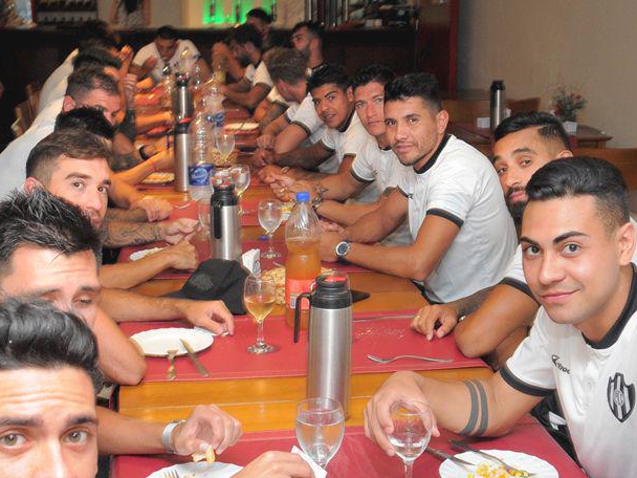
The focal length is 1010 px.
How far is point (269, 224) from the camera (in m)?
3.674
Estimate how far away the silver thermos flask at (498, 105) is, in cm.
644.1
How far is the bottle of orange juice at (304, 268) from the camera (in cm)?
288.7
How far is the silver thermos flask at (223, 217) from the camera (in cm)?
343.0
